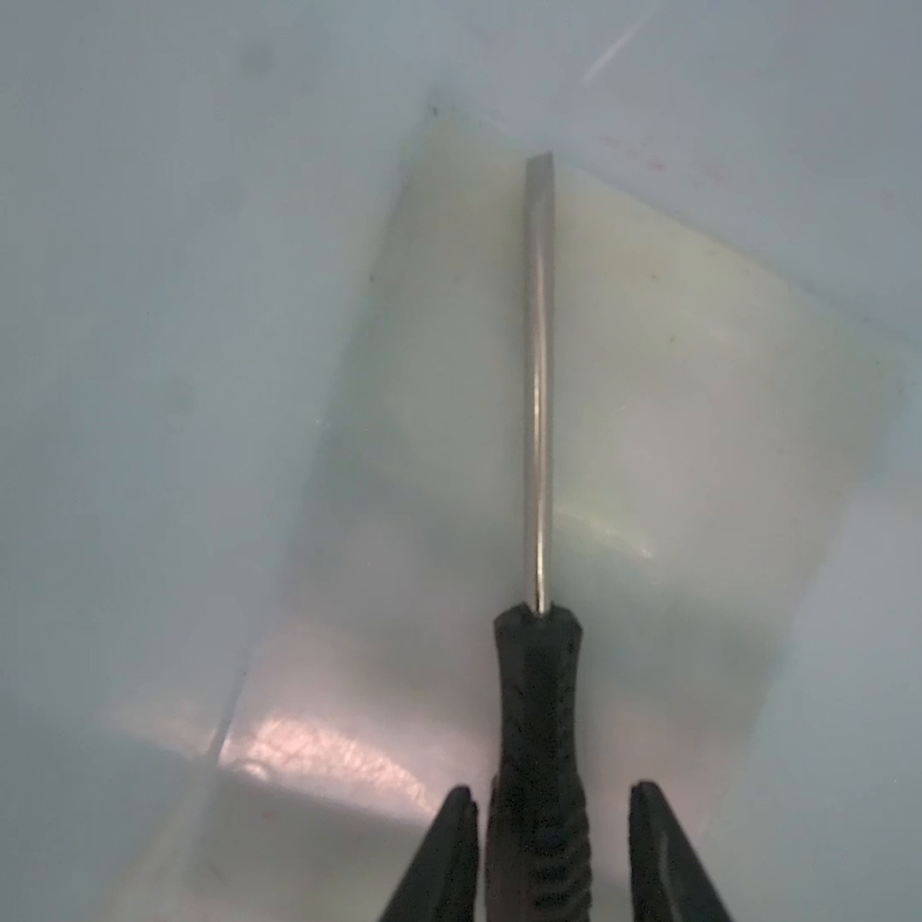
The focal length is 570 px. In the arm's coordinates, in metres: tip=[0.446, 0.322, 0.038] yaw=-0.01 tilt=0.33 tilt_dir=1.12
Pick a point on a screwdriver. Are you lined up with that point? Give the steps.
Screwdriver: pixel (518, 868)
Where the gripper would land: (522, 777)
Error right in the picture: about -0.002 m
Error up in the picture: about -0.011 m
Picture right, in the arm's axes = (cos(yaw), sin(yaw)) = (cos(-0.01), sin(-0.01)) = (1.000, -0.010)
Picture up, in the arm's axes = (-sin(yaw), cos(yaw)) = (0.010, 1.000)
Move = error right * picture right + error up * picture up = -0.002 * (1.000, -0.010) + (-0.011) * (0.010, 1.000) = (-0.002, -0.011) m
New position = tip + move = (0.446, 0.322) + (-0.002, -0.011) = (0.444, 0.311) m
Distance to move = sqrt((-0.002)^2 + (-0.011)^2) = 0.011 m
Lined up (within 0.02 m)? 0.011 < 0.02, so yes
